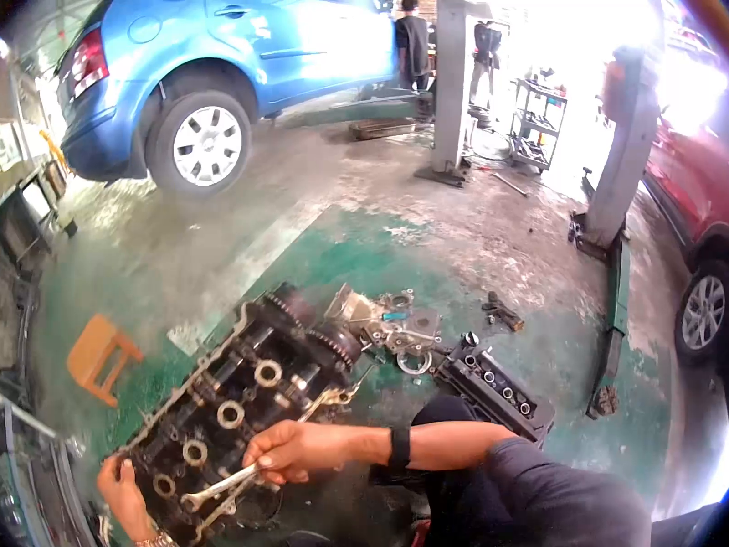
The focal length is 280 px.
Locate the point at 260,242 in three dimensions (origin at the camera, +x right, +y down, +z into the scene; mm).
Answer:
(-533, -160, 1365)

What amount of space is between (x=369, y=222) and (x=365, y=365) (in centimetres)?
80.2

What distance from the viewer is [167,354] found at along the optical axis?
86.9 centimetres

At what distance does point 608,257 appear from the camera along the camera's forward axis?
123.1 cm

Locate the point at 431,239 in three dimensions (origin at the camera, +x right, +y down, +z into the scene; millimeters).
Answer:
(336, -170, 1366)

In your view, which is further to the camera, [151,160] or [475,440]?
[151,160]

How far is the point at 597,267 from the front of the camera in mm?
1224

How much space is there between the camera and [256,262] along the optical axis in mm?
1269

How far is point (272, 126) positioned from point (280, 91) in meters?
0.288

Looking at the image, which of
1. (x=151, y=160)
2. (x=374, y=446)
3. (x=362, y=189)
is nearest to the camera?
(x=374, y=446)

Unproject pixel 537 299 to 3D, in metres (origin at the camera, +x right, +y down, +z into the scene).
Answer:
(0.792, 0.115, 1.099)

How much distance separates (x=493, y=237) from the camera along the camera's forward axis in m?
1.372

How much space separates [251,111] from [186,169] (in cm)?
58.4

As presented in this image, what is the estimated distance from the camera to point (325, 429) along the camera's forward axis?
285 mm

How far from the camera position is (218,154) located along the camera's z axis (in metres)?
1.097

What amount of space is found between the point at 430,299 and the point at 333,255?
1.603 feet

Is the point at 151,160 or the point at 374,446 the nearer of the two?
the point at 374,446

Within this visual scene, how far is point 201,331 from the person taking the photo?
1.001m

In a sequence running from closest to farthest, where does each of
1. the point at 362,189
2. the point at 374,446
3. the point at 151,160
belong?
the point at 374,446
the point at 151,160
the point at 362,189

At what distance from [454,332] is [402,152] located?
1.505m

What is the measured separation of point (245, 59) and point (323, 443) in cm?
154.7

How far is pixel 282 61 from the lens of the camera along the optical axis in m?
1.159
